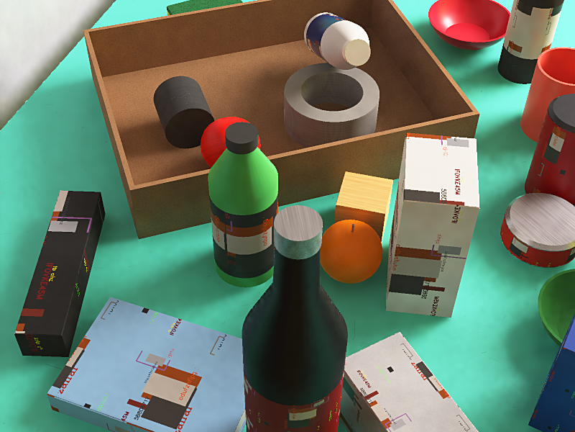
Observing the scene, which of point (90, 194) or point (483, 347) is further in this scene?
point (90, 194)

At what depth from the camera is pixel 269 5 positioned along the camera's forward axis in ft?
3.602

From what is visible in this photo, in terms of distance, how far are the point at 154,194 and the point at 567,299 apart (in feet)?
1.429

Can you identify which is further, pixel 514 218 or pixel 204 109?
pixel 204 109

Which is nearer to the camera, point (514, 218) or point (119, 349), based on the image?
point (119, 349)

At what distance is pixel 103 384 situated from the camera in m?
0.745

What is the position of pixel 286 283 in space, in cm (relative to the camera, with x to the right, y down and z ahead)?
(-0.1, 4.3, 53.0)

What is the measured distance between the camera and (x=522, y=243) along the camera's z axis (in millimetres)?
865

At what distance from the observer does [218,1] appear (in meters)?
1.172

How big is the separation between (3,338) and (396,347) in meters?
0.384

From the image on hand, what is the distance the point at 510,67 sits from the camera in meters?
1.089

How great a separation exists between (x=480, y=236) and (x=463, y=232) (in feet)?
0.578

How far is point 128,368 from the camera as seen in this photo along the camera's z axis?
756 millimetres

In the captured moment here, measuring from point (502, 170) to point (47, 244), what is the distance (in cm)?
52.7

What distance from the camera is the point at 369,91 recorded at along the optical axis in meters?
1.001

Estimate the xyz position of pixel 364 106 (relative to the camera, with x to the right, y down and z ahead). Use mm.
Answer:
(92, -129, 981)

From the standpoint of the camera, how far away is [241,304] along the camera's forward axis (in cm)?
84.1
